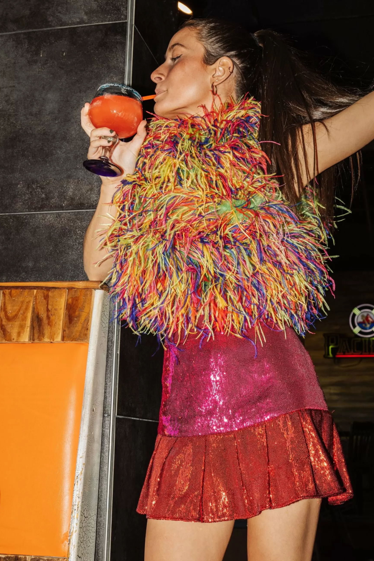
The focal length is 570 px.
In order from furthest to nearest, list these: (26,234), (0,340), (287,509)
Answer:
(26,234) > (0,340) > (287,509)

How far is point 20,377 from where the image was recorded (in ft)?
4.66

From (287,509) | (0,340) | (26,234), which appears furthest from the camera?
(26,234)

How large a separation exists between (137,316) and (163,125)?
0.48m

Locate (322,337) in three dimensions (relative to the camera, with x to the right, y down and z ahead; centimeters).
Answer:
(229, 96, 956)

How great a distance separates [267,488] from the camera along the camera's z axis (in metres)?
1.15

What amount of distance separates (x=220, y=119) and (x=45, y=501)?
993mm

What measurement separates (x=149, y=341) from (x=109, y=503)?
55 centimetres

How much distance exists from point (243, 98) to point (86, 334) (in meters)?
0.72

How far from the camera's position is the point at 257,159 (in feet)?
4.33

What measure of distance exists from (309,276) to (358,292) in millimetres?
8594

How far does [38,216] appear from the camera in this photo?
6.00 feet

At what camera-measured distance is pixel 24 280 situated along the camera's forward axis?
1.80m

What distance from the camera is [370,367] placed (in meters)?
9.36

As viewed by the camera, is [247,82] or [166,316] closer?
[166,316]

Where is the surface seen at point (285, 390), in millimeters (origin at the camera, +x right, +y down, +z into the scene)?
(212, 237, 1216)

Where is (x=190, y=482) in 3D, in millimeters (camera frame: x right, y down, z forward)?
(7, 431, 1216)

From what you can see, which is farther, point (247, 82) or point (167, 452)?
point (247, 82)

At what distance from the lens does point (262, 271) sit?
1.25m

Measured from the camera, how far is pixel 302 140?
1335 mm

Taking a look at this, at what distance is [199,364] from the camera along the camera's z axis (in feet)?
4.22

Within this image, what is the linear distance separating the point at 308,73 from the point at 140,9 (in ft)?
2.59

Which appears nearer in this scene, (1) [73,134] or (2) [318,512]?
(2) [318,512]
